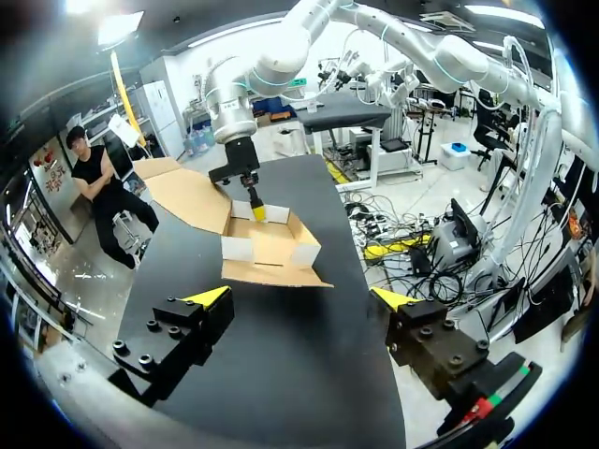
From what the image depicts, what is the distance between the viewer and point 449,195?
1606mm

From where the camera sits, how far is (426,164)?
202.8 centimetres

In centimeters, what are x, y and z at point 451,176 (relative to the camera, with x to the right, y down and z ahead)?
(178.3, -51.5, 180.8)

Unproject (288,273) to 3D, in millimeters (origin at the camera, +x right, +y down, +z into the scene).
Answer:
(-18, 77, 275)

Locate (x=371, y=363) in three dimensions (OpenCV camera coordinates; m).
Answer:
(0.119, 0.245, 0.255)

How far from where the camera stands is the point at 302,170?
72.6 cm

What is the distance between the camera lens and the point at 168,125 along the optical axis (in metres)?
3.231

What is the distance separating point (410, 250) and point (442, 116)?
4933 mm

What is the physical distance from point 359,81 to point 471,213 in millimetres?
3452

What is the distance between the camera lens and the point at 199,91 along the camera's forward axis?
3.733 m

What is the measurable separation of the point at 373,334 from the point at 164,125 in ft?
15.138

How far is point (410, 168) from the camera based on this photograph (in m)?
1.817

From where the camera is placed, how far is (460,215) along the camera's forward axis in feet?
2.619

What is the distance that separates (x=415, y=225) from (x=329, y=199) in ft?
3.723

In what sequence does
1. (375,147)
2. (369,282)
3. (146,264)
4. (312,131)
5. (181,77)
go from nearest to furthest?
(146,264)
(369,282)
(312,131)
(375,147)
(181,77)

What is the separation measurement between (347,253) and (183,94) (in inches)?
212.23

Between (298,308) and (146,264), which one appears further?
(146,264)

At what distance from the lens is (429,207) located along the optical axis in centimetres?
153.4

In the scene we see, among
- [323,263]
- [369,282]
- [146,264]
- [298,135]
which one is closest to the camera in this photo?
[323,263]

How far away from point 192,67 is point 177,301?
18.526 feet

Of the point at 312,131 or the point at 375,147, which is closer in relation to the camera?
the point at 312,131

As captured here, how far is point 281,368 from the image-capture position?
273mm

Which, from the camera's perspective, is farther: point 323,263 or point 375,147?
point 375,147
